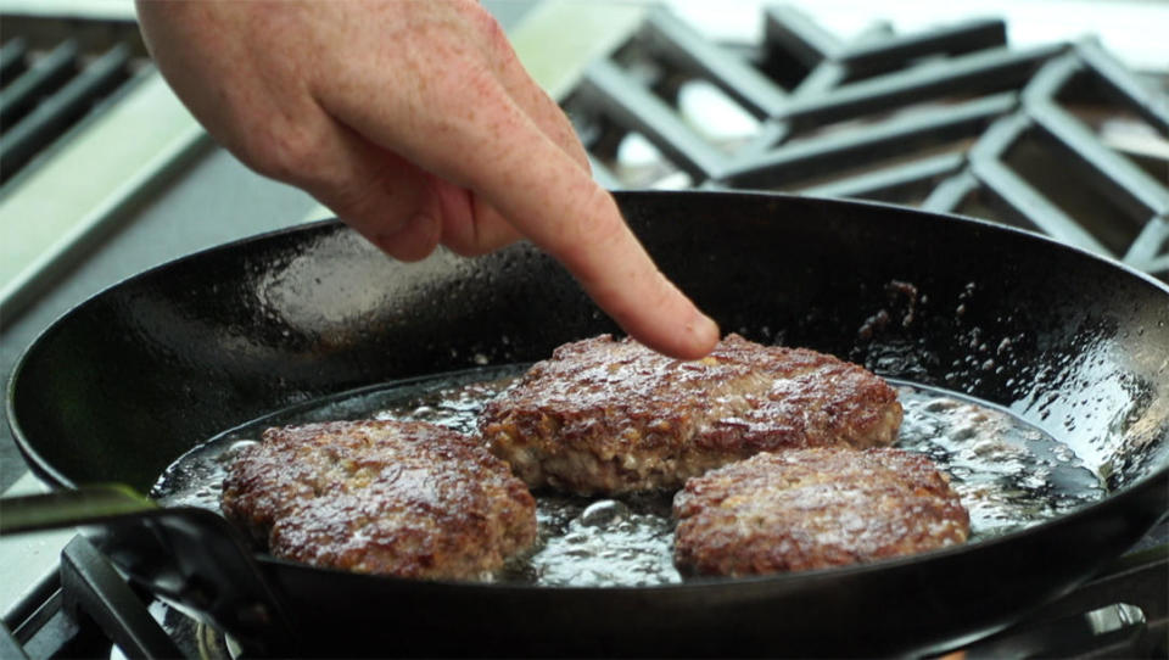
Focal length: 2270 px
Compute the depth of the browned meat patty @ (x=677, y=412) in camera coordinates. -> ~0.567 metres
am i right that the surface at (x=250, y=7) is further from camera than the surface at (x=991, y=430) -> No
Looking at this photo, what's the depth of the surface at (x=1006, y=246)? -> ~0.634 metres
